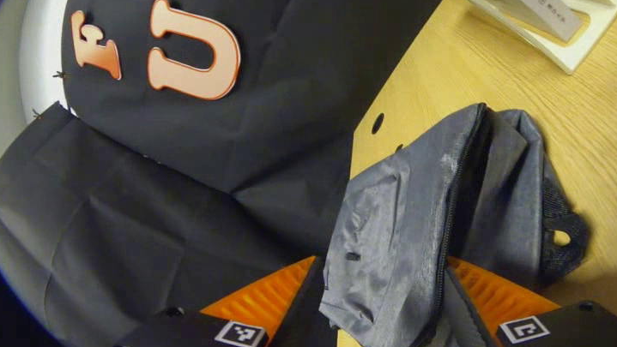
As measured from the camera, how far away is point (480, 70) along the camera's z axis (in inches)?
10.75

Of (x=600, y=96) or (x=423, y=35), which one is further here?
(x=423, y=35)

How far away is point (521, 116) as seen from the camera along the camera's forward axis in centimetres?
16.7

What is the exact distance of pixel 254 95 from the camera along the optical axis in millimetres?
735

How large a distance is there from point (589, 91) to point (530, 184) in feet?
0.345

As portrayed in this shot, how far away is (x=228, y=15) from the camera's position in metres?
0.555

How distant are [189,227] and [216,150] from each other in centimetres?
30.9

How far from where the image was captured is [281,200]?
3.384 ft

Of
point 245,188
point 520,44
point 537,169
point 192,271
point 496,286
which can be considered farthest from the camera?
point 245,188

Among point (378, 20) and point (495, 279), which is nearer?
point (495, 279)

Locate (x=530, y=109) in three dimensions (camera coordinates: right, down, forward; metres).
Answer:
(0.200, -0.064, 0.183)

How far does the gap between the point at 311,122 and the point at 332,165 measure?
7.58 inches

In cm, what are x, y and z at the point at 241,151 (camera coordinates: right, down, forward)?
(-22.4, -7.9, 89.1)

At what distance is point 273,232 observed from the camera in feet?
3.233

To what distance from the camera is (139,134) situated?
2.908 ft

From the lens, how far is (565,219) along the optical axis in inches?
4.55

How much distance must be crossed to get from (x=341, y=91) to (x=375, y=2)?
283mm
